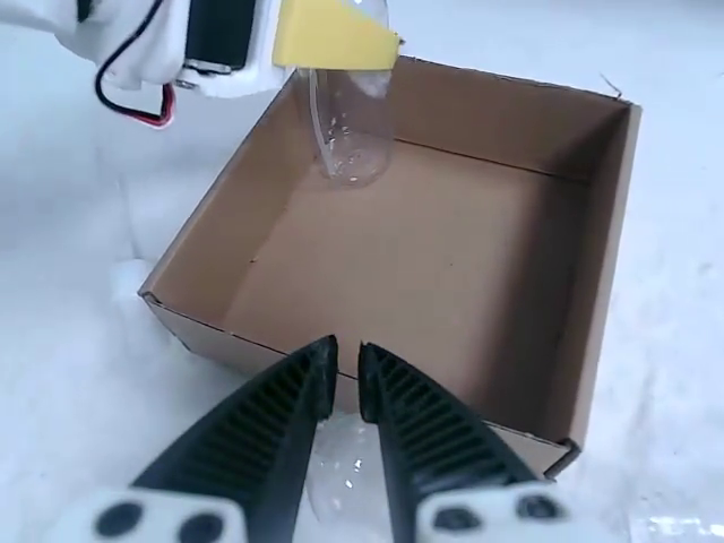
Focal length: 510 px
Which of the point at <191, 306> and the point at <78, 22> is the camera farther from?
point at <191, 306>
Which of the point at <423, 429> and the point at <458, 316> is the camera farther from?
point at <458, 316>
Which of the point at <61, 182> and the point at <706, 321> is the camera farther from?
point at <61, 182>
Could you tell me how far apart the point at <78, 22> and the point at <423, 429> really are in mm? Roughly is fine. Digits only.
143
How far off is the point at <517, 398> from whoever took this picture in mm? Roughly is fine. Digits only.
215
What's the straight distance from the point at <458, 316> over to the point at <517, 398> in mm? Roughly is fine. Digits only.
43
